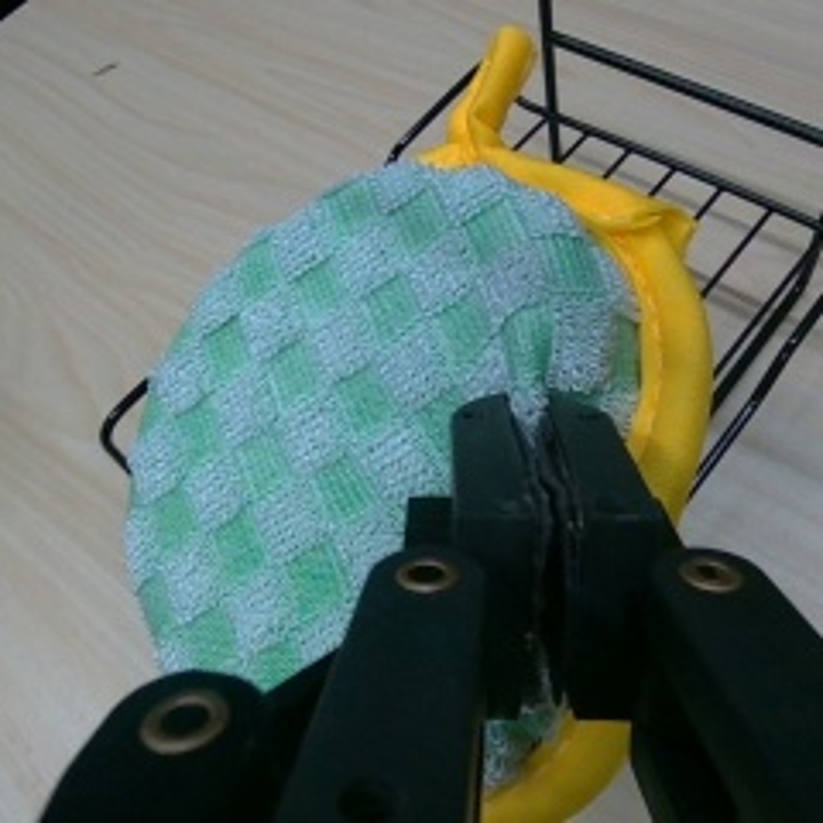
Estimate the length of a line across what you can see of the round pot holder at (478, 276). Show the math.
True span ~ 12.2 cm
Edges: (156, 638), (667, 206)
Span in pixels = sqrt((667 - 156)**2 + (638 - 206)**2) = 669 px
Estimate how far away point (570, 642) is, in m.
0.08
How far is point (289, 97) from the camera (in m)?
0.36
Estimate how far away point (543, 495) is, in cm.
9.0
